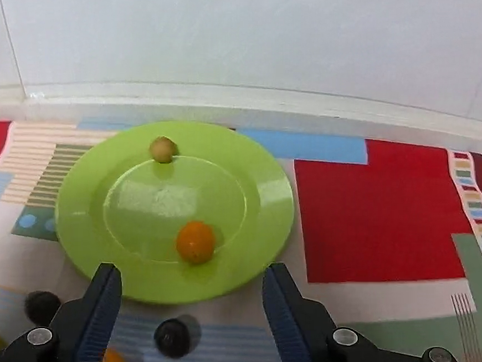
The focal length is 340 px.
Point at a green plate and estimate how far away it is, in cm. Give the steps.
Location: (258, 202)
Opposite edges: (54, 212), (294, 212)
Size in pixels = 294 - 54 = 240 px
Actual size: about 21.4 cm
Depth = focal length * actual size / size in pixels = 340 * 21.4 / 240 = 30.3 cm
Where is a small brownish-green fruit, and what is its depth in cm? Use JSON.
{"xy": [162, 148], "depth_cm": 35.0}
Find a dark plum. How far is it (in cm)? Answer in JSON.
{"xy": [171, 336], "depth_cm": 20.8}
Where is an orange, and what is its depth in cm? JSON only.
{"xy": [195, 241], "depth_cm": 25.6}
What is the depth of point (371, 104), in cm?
35.2
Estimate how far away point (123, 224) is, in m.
0.30
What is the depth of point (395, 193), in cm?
32.1
